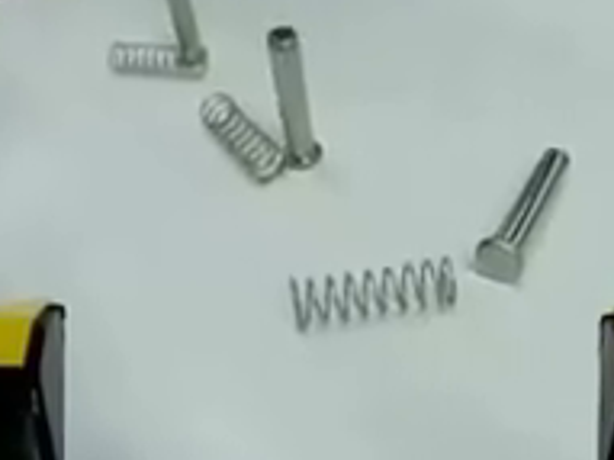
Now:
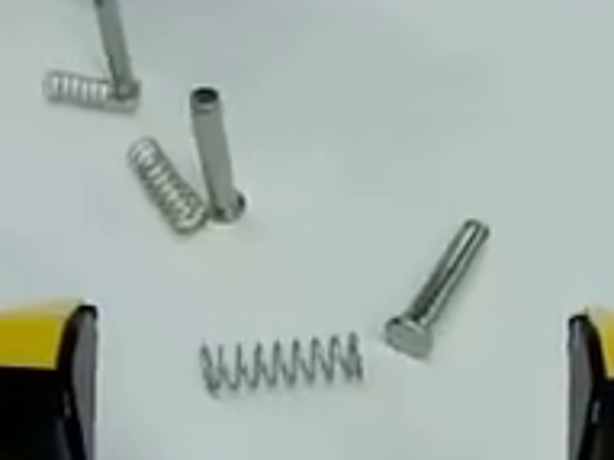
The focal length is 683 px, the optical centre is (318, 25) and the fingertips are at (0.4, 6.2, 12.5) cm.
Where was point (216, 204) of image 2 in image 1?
[294, 151]
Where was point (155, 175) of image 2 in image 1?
[230, 129]
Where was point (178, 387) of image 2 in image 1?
[262, 324]
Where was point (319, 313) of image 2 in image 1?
[406, 243]
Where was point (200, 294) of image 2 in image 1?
[282, 236]
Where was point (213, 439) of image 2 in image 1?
[290, 380]
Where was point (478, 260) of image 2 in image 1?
[560, 185]
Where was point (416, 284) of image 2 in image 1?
[502, 210]
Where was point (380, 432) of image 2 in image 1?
[465, 365]
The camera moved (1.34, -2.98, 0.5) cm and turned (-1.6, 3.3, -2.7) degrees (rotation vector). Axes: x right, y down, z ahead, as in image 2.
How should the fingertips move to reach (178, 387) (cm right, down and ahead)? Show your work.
Match in image 1: (262, 324)
Lens distortion: too large to triangulate
Estimated depth: about 20.0 cm
Right of the camera: about -4.6 cm
Down from the camera: about 12.0 cm
From the fingertips = (right, down, depth) - fingertips = (-4.6, 12.0, 20.0) - (0.4, 6.2, 12.5) = (-5.0, 5.8, 7.5) cm
Is that point where the fingertips would close? no
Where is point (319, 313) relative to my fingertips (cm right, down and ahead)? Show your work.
Match in image 1: (406, 243)
Lens distortion: too large to triangulate
Estimated depth: about 22.5 cm
Right of the camera: about 0.0 cm
Down from the camera: about 10.1 cm
From the fingertips = (right, down, depth) - fingertips = (0.0, 10.1, 22.5) - (0.4, 6.2, 12.5) = (-0.4, 3.9, 10.0) cm
Is that point where the fingertips would close? no
